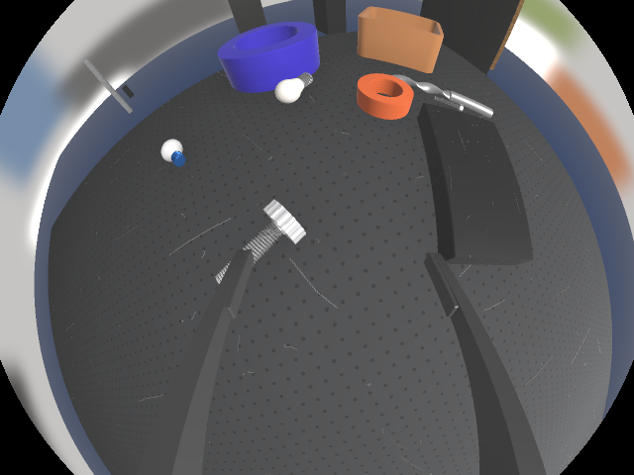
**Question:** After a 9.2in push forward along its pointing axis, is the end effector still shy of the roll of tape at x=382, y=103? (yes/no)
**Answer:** no

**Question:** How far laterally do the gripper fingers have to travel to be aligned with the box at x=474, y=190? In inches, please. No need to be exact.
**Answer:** right 4in

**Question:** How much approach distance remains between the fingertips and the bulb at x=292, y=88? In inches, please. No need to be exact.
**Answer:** 5in

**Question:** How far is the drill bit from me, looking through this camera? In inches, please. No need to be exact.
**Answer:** 6in

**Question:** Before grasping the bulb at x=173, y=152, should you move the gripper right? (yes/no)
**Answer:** no

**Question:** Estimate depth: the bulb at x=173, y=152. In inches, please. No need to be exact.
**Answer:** 6in

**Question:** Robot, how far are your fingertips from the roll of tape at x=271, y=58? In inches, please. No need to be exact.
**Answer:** 8in

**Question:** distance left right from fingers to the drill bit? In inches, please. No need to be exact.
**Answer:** right 5in

